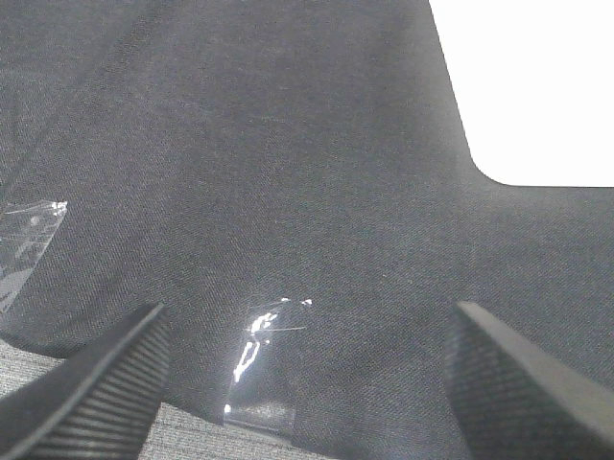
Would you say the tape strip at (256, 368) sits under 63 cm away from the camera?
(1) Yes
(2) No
1

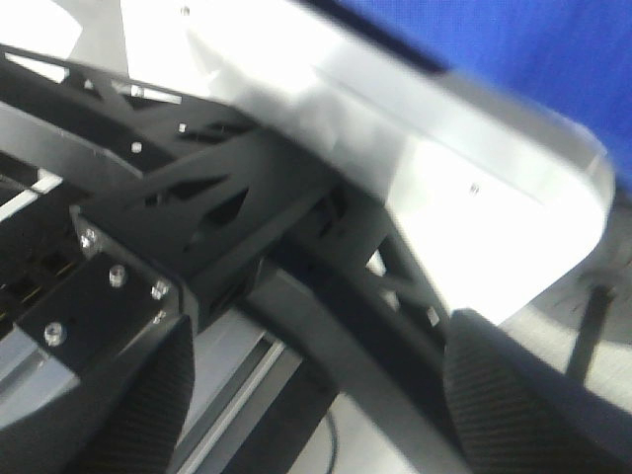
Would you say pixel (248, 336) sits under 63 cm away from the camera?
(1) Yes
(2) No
1

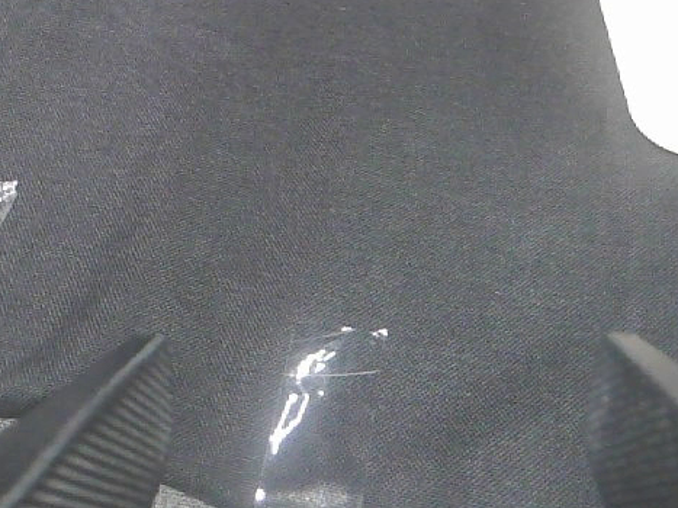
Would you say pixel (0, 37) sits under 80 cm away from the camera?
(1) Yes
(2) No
1

